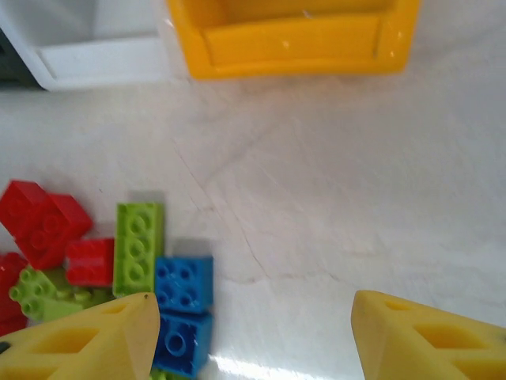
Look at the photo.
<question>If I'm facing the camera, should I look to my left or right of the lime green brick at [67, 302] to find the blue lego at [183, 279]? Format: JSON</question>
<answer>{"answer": "left"}</answer>
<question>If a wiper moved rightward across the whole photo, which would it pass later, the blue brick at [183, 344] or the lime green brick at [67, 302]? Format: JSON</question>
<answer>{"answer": "the blue brick"}</answer>
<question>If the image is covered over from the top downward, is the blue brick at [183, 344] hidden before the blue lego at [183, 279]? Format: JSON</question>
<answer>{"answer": "no"}</answer>
